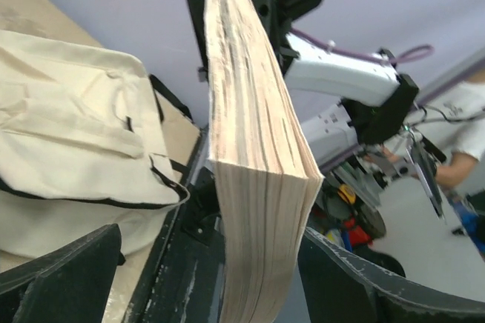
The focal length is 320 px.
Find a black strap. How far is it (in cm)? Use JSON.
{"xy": [181, 107], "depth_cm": 87.0}
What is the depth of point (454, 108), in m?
1.26
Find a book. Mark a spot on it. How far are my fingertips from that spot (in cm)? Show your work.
Where the fingertips would meet: pixel (207, 232), depth ~ 14.8 cm
Book: pixel (268, 177), depth ~ 8.5 cm
Forward = object depth - fingertip depth = 8.5 - 14.8 = -6.3 cm
Right of the fingertips ~ 1.9 cm
Down from the fingertips ~ -2.5 cm
Total distance = sqrt(forward**2 + right**2 + down**2) = sqrt((-6.3)**2 + 1.9**2 + (-2.5)**2) = 7.0 cm
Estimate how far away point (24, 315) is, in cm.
7.5
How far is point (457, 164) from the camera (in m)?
1.26
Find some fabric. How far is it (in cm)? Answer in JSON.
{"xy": [35, 142], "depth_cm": 42.7}
